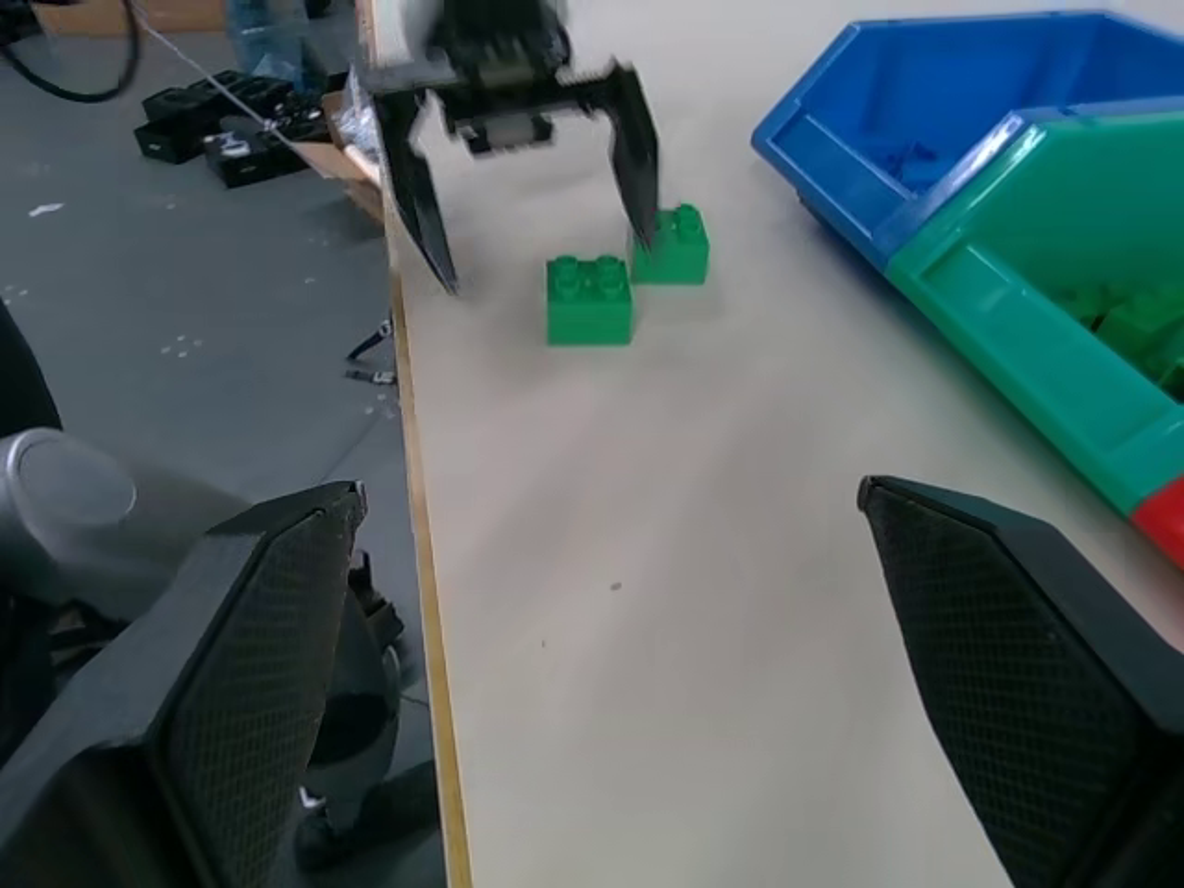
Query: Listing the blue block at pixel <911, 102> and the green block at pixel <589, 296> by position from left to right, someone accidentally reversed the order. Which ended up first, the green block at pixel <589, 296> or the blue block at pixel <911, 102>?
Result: the blue block
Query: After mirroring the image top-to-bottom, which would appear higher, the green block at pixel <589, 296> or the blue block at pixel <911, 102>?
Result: the green block
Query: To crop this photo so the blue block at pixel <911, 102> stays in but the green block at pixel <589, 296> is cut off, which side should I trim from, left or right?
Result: left
